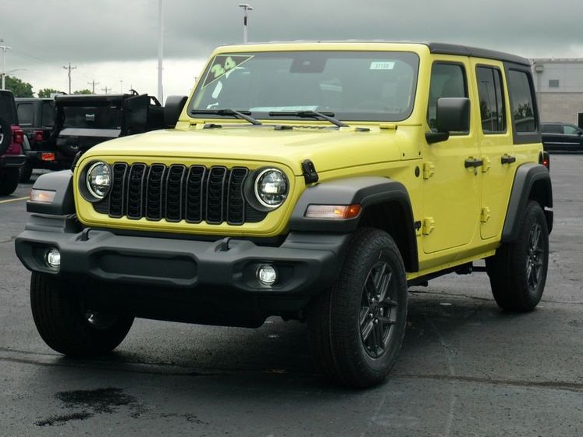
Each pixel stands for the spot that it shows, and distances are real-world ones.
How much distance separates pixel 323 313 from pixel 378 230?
65 cm

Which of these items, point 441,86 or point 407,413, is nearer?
point 407,413

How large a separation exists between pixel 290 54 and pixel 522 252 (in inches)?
96.1

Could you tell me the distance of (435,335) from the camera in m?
7.57

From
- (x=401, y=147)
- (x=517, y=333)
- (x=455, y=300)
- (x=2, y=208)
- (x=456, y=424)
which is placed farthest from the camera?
(x=2, y=208)

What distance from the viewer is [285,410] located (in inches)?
216

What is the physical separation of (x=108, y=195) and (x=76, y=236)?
0.27 meters

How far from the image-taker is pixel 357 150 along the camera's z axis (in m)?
6.06

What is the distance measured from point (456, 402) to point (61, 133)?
62.7 feet

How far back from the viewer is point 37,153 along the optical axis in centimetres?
2433

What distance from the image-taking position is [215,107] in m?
7.31

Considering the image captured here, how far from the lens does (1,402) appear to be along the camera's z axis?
5.57 metres

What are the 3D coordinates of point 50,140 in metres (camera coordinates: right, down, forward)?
(-5.32, -1.71, 24.27)

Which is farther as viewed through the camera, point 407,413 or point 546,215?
point 546,215

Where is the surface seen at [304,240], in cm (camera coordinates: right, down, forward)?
(7, 11, 548)

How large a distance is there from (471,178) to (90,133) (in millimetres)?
16552

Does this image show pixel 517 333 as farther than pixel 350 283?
Yes

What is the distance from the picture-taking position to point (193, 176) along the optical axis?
5718 mm

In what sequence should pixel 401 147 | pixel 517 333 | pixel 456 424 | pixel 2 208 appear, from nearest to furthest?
pixel 456 424 < pixel 401 147 < pixel 517 333 < pixel 2 208

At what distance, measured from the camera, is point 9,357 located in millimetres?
6655

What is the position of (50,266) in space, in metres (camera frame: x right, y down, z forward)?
(-1.31, 0.26, 5.97)

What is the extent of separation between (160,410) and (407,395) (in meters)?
1.32

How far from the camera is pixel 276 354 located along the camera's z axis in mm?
6878
